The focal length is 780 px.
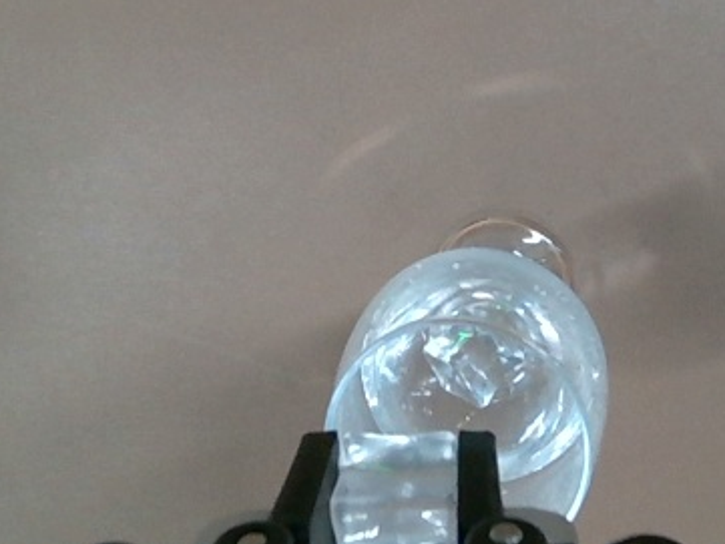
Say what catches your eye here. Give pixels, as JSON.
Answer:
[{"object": "glass", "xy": [485, 360]}]

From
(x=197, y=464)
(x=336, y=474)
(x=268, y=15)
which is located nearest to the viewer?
(x=336, y=474)

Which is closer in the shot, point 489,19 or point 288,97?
point 489,19

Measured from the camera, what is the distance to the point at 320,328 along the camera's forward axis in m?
0.395

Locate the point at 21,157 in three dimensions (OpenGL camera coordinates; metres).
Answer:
(-0.175, 0.060, -0.417)

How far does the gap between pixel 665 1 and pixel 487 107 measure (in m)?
0.095

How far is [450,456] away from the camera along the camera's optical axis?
150mm

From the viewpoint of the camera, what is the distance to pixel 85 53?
0.399m

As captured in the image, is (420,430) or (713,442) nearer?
(420,430)

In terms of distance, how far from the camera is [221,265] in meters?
0.402

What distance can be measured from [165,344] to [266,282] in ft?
0.209

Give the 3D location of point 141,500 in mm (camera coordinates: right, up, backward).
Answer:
(-114, -118, -434)

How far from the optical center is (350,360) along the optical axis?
0.648 feet

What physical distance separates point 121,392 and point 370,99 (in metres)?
0.201

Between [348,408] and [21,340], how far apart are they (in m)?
0.296

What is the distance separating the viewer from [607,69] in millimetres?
343

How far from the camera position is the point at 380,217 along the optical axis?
379 mm

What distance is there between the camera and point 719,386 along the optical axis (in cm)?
35.8
